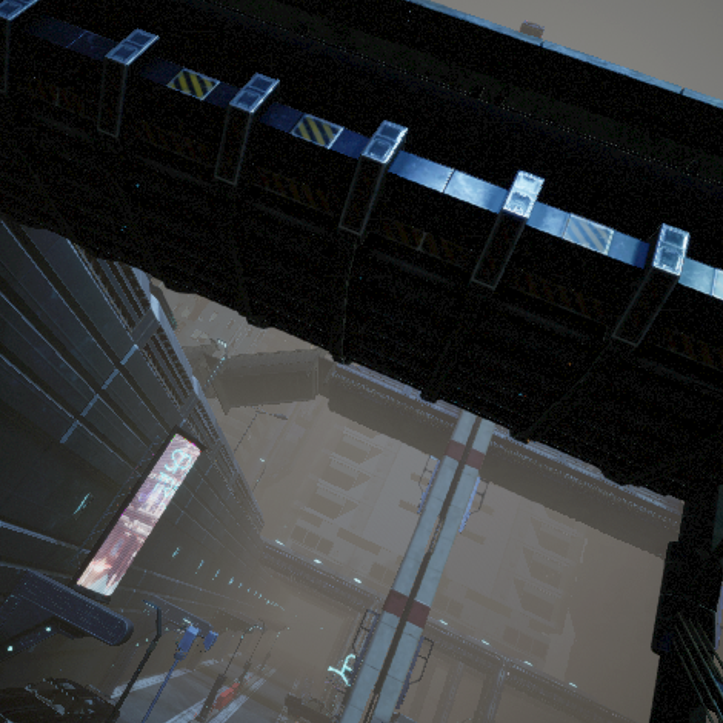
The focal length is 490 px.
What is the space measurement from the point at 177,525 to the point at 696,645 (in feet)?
78.3

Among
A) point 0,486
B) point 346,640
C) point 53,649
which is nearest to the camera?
point 0,486

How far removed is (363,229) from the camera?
4724 mm

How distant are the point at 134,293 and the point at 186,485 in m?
12.0

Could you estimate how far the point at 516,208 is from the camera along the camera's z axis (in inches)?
173

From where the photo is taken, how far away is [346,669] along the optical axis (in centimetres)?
2652

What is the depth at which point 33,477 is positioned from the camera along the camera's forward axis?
1328 cm

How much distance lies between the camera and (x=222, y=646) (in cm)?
4875

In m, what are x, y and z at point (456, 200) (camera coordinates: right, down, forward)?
(0.85, -1.43, 4.61)

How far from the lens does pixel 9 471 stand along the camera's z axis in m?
12.4

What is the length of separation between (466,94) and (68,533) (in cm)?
1733

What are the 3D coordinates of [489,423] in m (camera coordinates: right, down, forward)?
(7.62, 3.83, 29.10)

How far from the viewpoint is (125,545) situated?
19352 mm

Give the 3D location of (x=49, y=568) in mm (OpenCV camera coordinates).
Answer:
(-10093, 6741, 15335)

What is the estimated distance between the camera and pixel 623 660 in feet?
240

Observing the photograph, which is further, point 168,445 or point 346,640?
point 346,640

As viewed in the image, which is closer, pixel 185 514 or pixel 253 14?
pixel 253 14

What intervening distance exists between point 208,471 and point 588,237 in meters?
24.3

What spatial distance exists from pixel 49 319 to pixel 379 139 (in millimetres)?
10211

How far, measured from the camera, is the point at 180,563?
27.6 meters

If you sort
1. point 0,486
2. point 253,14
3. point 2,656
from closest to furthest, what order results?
point 253,14, point 0,486, point 2,656

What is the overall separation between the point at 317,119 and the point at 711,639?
689 centimetres

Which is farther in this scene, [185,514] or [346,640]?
[346,640]
